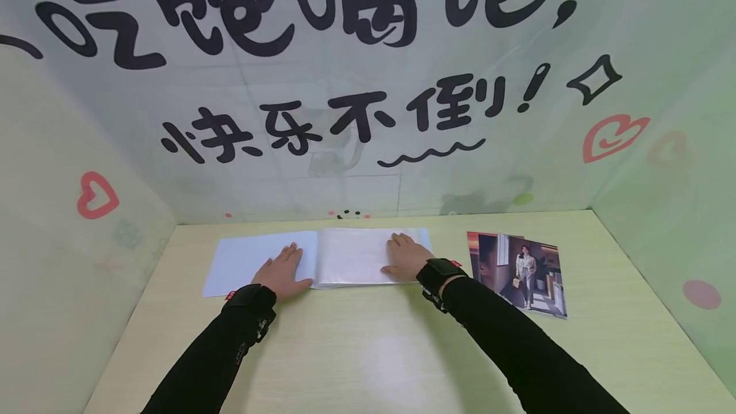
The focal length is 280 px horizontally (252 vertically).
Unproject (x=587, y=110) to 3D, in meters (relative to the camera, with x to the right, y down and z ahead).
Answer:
(0.360, -0.178, 0.476)

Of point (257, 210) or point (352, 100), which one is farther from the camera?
point (257, 210)

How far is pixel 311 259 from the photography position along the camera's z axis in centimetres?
59.2

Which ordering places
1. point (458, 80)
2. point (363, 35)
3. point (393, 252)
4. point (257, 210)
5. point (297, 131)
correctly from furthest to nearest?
point (257, 210), point (393, 252), point (297, 131), point (458, 80), point (363, 35)

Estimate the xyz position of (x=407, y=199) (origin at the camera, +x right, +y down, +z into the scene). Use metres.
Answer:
(0.081, -0.016, 0.655)

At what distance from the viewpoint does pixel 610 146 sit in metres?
0.544

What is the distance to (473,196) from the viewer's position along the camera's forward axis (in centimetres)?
65.6

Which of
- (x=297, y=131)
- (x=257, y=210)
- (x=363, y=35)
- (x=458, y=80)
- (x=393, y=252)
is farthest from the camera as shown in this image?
(x=257, y=210)

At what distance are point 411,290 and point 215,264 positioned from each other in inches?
16.15

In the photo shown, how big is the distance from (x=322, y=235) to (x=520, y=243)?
449 millimetres

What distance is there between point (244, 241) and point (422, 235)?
0.393m

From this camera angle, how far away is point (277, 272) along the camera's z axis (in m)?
0.523

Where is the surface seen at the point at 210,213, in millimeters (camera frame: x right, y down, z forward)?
(-363, 18, 637)

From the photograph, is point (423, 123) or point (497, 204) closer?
point (423, 123)

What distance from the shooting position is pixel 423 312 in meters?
0.542

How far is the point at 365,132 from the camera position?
0.504m

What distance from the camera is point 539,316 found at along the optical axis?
1.734 ft

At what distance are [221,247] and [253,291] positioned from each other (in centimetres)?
23.0

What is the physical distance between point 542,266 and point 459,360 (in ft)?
0.933

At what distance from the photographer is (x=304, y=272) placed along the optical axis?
574 mm

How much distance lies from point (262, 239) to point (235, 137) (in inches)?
9.79

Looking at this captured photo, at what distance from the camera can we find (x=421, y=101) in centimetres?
46.6

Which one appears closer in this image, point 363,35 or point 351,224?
point 363,35
